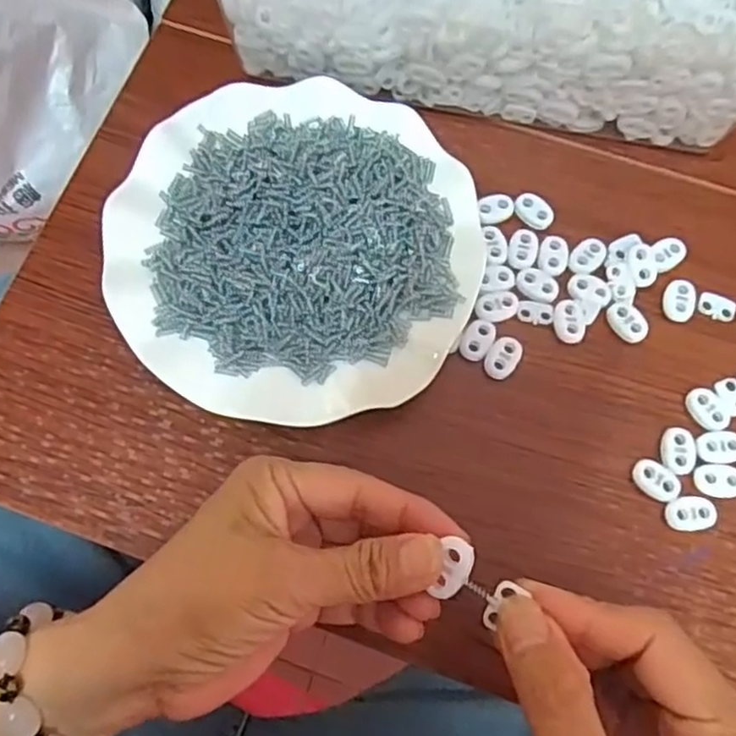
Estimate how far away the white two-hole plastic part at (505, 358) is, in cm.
33.8
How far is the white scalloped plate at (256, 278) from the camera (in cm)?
34.5
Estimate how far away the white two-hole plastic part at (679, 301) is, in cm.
34.9
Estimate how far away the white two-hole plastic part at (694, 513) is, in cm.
31.6
